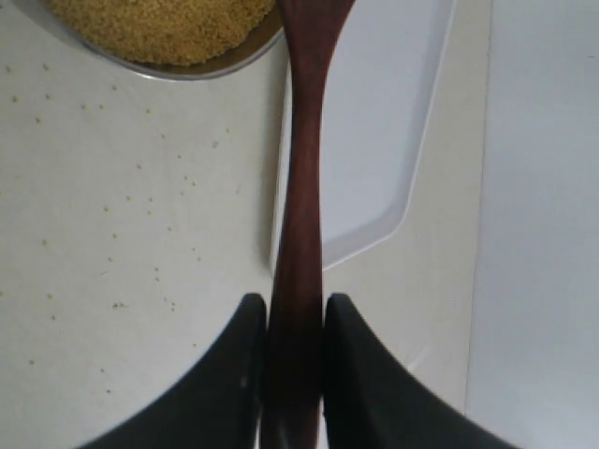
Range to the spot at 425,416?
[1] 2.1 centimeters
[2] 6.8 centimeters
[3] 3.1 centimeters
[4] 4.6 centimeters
2
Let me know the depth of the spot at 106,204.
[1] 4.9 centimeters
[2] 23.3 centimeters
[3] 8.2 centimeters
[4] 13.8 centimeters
2
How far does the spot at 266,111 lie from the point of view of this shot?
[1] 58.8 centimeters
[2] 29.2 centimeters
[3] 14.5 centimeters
2
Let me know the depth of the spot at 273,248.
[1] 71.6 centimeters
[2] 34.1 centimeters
2
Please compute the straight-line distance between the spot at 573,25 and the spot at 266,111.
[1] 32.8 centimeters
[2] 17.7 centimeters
1
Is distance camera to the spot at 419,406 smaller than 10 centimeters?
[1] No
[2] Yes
2
